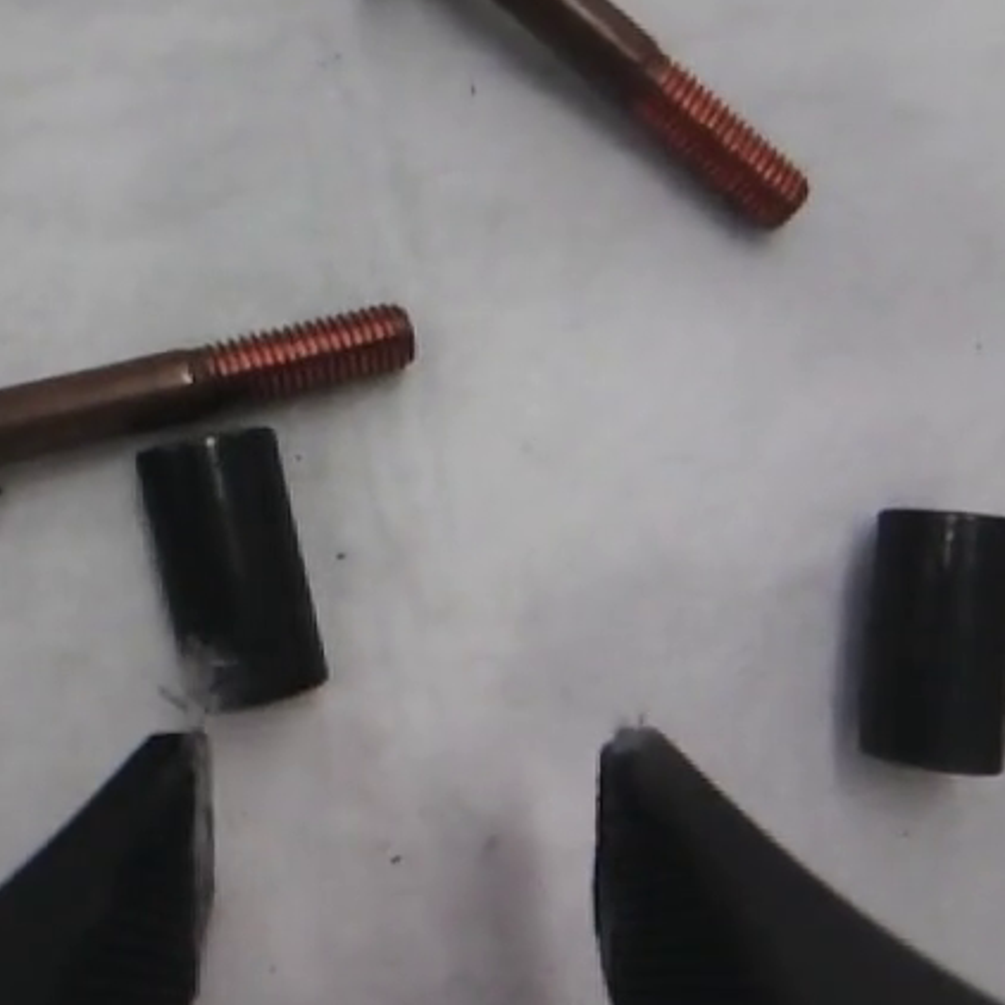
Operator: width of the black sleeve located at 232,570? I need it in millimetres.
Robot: 18 mm.
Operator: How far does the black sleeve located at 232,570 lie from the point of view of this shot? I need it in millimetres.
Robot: 145 mm.
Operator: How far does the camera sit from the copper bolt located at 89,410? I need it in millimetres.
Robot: 149 mm.
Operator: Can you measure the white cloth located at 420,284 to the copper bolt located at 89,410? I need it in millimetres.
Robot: 49 mm.
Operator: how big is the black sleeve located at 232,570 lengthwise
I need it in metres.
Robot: 0.034 m.
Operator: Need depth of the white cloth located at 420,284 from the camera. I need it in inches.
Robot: 6.4 in.
